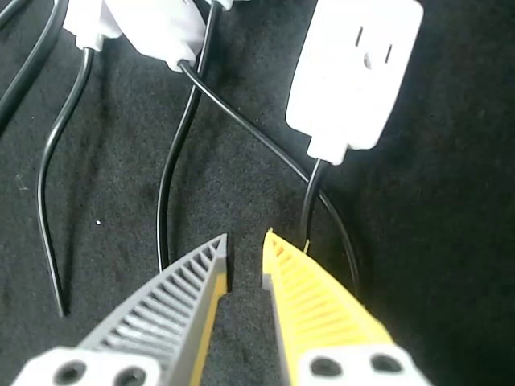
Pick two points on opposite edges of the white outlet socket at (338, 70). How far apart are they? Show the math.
Real size ~ 3.4 cm
Endpoints: (299, 58), (398, 90)
Apparent size = sqrt((398 - 299)**2 + (90 - 58)**2) = 104 px
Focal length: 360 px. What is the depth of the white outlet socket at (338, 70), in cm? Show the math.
Distance from the camera = focal length * real size / apparent size = 360 * 3.4 / 104 = 11.8 cm
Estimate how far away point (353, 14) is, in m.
0.12
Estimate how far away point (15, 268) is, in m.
0.19
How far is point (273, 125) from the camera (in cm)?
14.6
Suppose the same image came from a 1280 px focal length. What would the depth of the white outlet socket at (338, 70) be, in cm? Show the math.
Distance from the camera = focal length * real size / apparent size = 1280 * 3.4 / 104 = 41.8 cm
